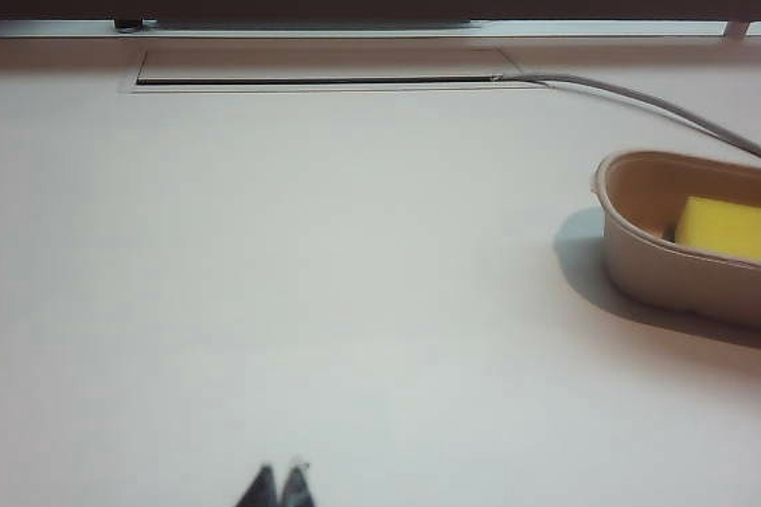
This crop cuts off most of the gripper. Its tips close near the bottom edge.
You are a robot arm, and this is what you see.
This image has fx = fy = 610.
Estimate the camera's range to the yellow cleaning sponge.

12.9 inches.

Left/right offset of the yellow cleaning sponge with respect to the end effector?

Right by 8.1 inches.

